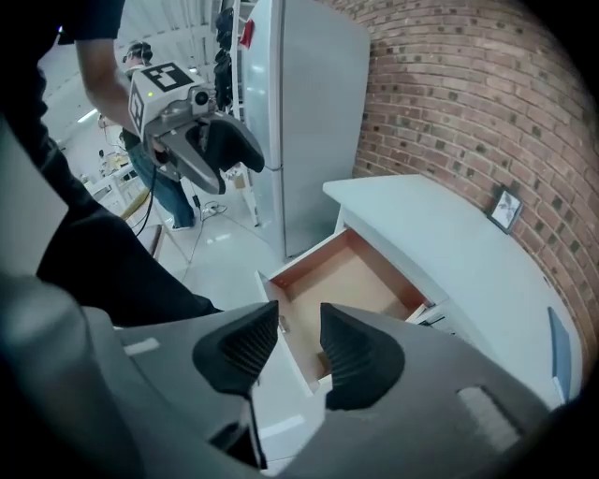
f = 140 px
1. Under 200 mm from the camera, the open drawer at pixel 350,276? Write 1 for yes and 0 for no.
0
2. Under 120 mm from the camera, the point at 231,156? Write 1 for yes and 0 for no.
0
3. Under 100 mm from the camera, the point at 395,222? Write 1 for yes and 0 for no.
0
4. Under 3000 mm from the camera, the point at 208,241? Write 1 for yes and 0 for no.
1
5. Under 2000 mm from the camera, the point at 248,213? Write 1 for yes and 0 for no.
1
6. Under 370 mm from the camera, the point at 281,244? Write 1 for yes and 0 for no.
0
